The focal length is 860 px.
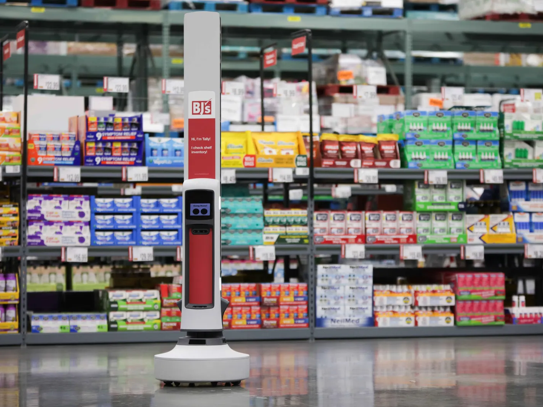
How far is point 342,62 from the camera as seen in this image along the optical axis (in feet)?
40.5

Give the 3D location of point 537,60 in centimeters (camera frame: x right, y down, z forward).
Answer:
(430, -231, 1387)

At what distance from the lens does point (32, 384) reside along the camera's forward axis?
5.55m

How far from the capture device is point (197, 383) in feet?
18.3

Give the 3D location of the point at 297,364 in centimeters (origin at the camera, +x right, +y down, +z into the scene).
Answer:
(20, 122, 654)

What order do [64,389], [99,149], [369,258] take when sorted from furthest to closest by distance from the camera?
1. [369,258]
2. [99,149]
3. [64,389]

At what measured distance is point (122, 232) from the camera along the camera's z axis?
8.22 m

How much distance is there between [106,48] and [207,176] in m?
7.58

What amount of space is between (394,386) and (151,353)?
2.69m

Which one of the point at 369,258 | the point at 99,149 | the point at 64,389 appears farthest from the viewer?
the point at 369,258

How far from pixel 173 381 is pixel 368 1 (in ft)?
28.1

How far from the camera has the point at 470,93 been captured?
13.0m

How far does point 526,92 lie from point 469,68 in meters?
1.46

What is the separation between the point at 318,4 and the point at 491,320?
5.74 m

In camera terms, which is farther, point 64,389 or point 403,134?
point 403,134

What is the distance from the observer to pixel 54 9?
11888 mm

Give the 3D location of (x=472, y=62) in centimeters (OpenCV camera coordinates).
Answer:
(316, -222, 1349)

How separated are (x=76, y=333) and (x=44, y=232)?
100 centimetres

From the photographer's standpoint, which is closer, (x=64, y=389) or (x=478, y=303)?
(x=64, y=389)

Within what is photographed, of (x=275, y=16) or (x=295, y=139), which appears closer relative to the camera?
(x=295, y=139)

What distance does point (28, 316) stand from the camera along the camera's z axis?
28.0ft

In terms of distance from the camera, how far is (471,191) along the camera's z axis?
9.01 meters

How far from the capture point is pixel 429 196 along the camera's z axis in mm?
8725
